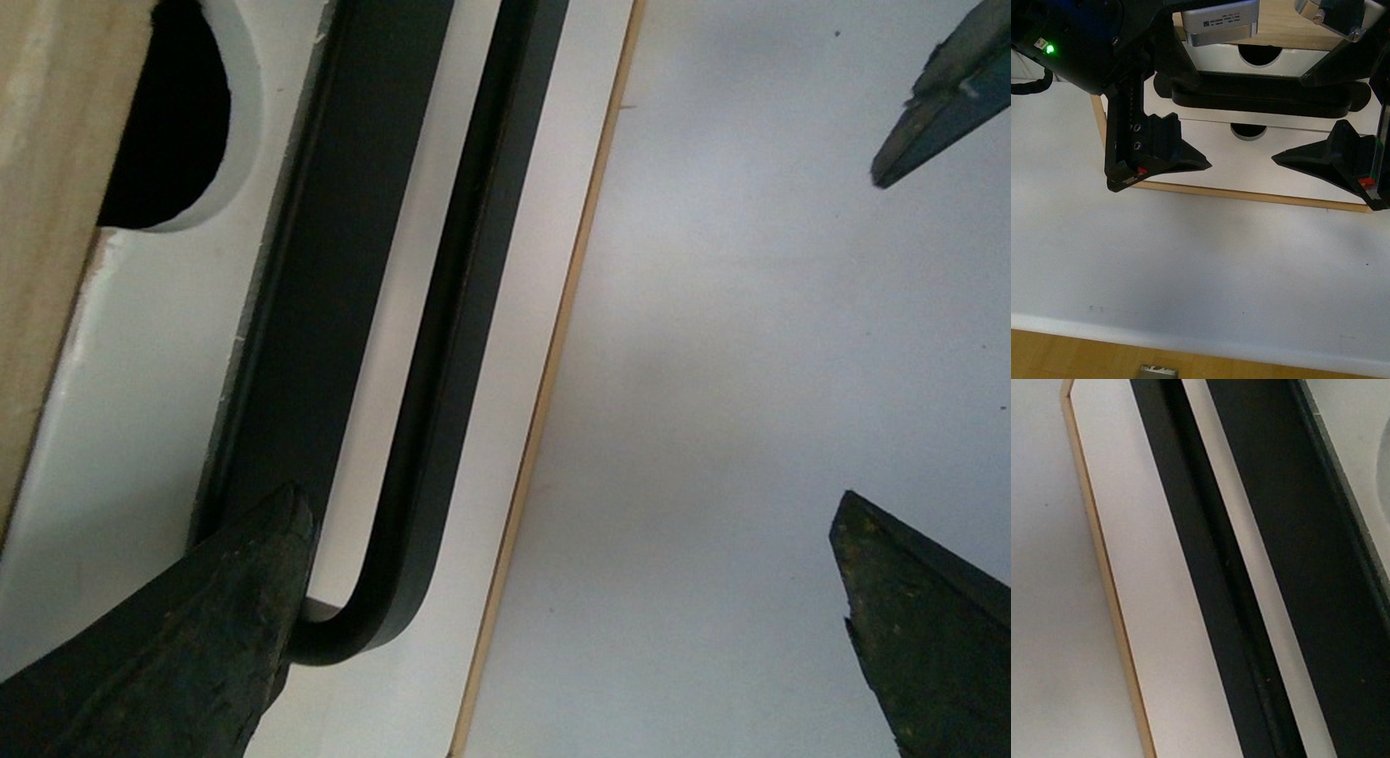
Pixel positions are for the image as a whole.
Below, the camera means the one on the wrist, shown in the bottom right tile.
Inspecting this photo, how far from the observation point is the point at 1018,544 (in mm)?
268

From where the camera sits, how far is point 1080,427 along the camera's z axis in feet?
0.95

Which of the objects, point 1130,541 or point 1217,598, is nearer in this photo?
point 1217,598

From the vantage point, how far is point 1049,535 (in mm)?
278

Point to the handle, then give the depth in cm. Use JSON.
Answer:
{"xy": [1216, 588], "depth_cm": 11.4}

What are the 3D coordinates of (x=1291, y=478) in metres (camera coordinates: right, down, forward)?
(0.021, -0.021, 0.132)

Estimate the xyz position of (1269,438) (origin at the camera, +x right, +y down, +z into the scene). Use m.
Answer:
(0.017, -0.032, 0.137)

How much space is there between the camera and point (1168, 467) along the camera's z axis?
4.96 inches

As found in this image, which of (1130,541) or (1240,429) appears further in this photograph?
(1130,541)

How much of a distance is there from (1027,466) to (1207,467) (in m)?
0.20

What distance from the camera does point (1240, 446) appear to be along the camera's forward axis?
14.1cm

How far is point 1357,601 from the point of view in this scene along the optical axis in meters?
0.12

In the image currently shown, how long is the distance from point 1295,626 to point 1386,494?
0.114ft

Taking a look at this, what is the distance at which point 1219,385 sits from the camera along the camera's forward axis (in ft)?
0.48

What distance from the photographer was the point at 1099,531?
0.28 m

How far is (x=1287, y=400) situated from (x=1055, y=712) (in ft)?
0.59

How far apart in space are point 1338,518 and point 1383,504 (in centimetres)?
1.0

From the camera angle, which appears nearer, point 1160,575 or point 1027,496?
point 1160,575
